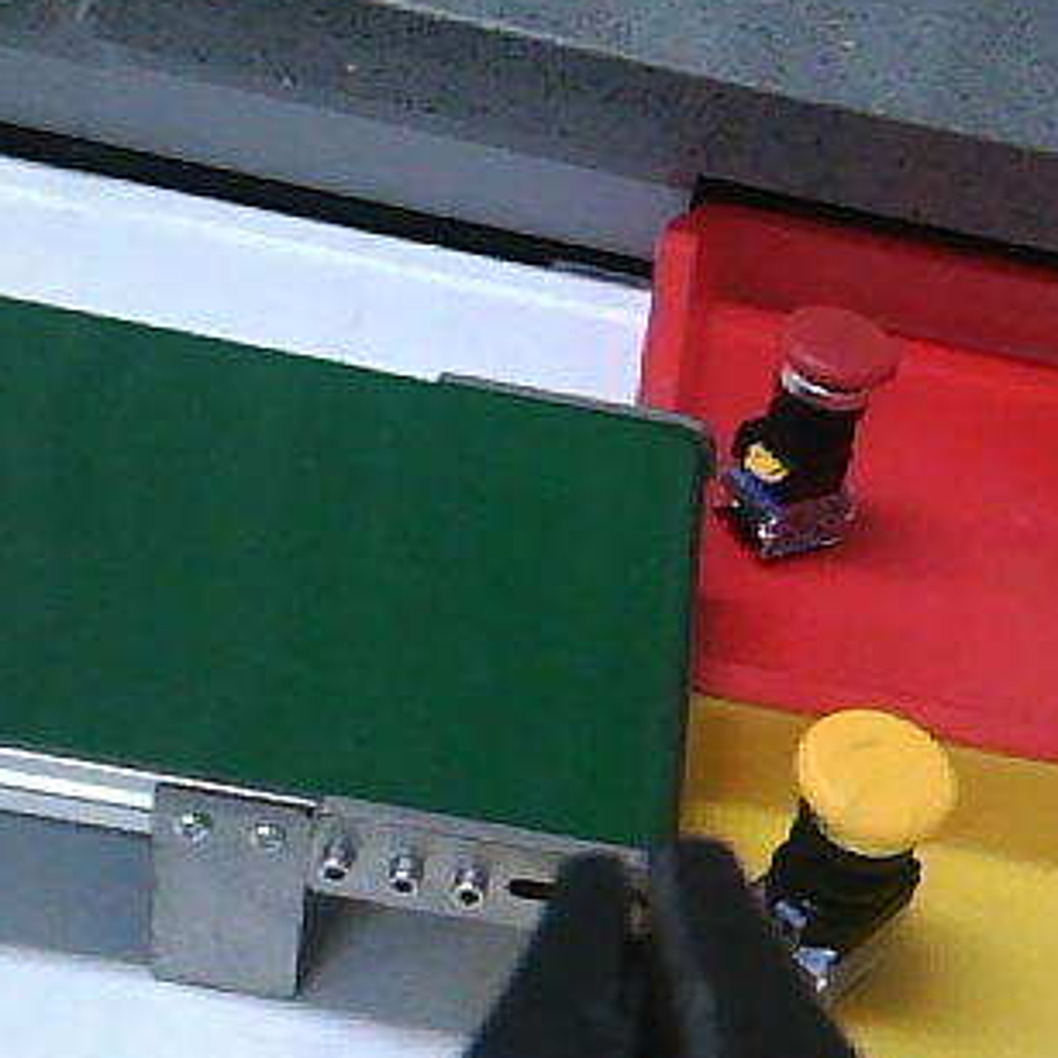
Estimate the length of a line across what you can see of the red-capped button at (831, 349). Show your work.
Physical size ~ 3.4 cm
Edges: (787, 349), (897, 349)
Apparent size = 897 - 787 = 110 px
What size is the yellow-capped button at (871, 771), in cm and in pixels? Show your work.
Physical size ~ 3.6 cm
Edges: (835, 714), (916, 842)
Apparent size = sqrt((916 - 835)**2 + (842 - 714)**2) = 151 px
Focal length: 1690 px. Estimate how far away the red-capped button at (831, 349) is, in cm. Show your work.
Distance = focal length * physical size / apparent size = 1690 * 3.4 / 110 = 52.2 cm
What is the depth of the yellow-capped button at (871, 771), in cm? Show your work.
Distance = focal length * physical size / apparent size = 1690 * 3.6 / 151 = 40.3 cm
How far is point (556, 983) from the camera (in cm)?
9.2
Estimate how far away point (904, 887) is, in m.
0.40
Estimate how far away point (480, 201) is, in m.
0.64
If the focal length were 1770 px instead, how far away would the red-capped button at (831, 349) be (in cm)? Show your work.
Distance = focal length * physical size / apparent size = 1770 * 3.4 / 110 = 54.7 cm
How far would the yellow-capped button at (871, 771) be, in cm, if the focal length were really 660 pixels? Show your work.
Distance = focal length * physical size / apparent size = 660 * 3.6 / 151 = 15.7 cm
